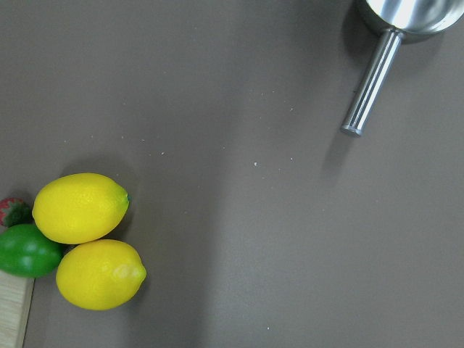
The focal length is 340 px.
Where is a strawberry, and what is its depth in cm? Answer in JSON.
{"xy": [15, 210], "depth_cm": 34.3}
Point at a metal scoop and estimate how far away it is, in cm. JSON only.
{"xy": [400, 21], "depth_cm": 30.2}
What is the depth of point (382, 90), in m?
0.329
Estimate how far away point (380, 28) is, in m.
0.288
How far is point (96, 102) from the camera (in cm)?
35.3
